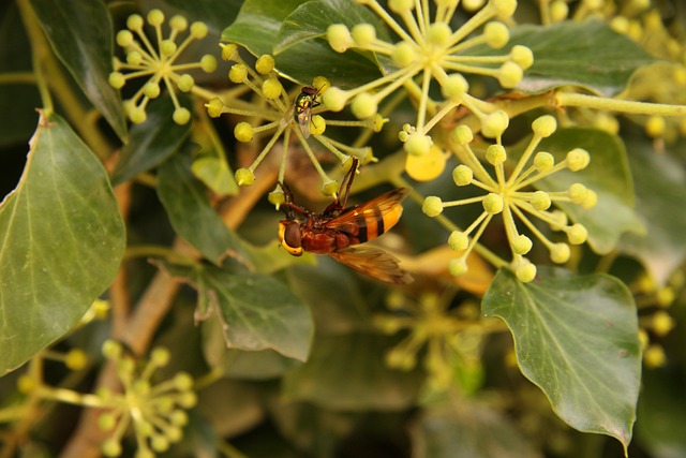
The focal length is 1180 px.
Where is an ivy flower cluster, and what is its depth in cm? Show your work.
Position in the image: (283, 121)
Endpoints: (223, 57), (367, 162)
Size in pixels = √((367 − 223)² + (162 − 57)²) = 178 px
Physical size ≈ 2.5 cm
Depth = focal length × physical size ÷ size in pixels = 1180 × 2.5 ÷ 178 = 16.6 cm
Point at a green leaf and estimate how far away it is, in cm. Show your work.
Position in the image: (576, 344)
Endpoints: (503, 269), (629, 441)
Size in pixels = √((629 − 503)² + (441 − 269)²) = 213 px
Physical size ≈ 3.2 cm
Depth = focal length × physical size ÷ size in pixels = 1180 × 3.2 ÷ 213 = 17.7 cm
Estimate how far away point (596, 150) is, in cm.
19.8
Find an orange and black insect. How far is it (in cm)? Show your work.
Position in the image: (346, 231)
Endpoints: (280, 221), (411, 276)
Size in pixels = √((411 − 280)² + (276 − 221)²) = 142 px
Physical size ≈ 2.2 cm
Depth = focal length × physical size ÷ size in pixels = 1180 × 2.2 ÷ 142 = 18.3 cm
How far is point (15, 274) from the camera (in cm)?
17.3
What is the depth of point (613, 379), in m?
0.176
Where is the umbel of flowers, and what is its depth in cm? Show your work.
Position in the image: (515, 197)
Endpoints: (424, 212), (585, 187)
Size in pixels = √((585 − 424)² + (212 − 187)²) = 163 px
Physical size ≈ 2.4 cm
Depth = focal length × physical size ÷ size in pixels = 1180 × 2.4 ÷ 163 = 17.4 cm
